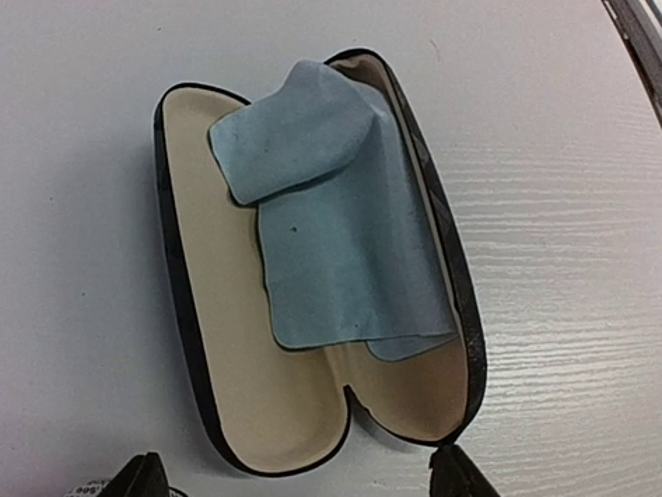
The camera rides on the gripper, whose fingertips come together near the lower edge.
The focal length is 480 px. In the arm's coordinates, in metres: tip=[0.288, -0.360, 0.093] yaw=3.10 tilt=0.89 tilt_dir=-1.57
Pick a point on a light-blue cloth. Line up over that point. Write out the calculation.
Light-blue cloth: at (314, 153)
Spot straight below the gripper: (292, 469)
Gap right in the image ≈ 0.010 m
Gap up in the image ≈ 0.121 m
Image right, in the arm's axes = (cos(yaw), sin(yaw)) = (cos(3.10), sin(3.10)) = (-0.999, 0.042)
Image up, in the arm's axes = (-sin(yaw), cos(yaw)) = (-0.042, -0.999)
Move = gap right · image right + gap up · image up = 0.010 · (-0.999, 0.042) + 0.121 · (-0.042, -0.999) = (-0.015, -0.120) m
New position = tip + move = (0.288, -0.360) + (-0.015, -0.120) = (0.273, -0.480) m
Length of the move = √((-0.015)² + (-0.120)²) = 0.121 m
Already lined up (within 0.02 m)? 0.121 ≥ 0.02, so no
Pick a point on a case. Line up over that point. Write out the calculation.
Case: at (273, 403)
Spot straight below the gripper: (292, 469)
Gap right in the image ≈ -0.007 m
Gap up in the image ≈ 0.025 m
Image right, in the arm's axes = (cos(yaw), sin(yaw)) = (cos(3.10), sin(3.10)) = (-0.999, 0.042)
Image up, in the arm's axes = (-sin(yaw), cos(yaw)) = (-0.042, -0.999)
Move = gap right · image right + gap up · image up = -0.007 · (-0.999, 0.042) + 0.025 · (-0.042, -0.999) = (0.006, -0.025) m
New position = tip + move = (0.288, -0.360) + (0.006, -0.025) = (0.294, -0.385) m
Length of the move = √(0.006² + (-0.025)²) = 0.026 m
Already lined up (within 0.02 m)? 0.026 ≥ 0.02, so no
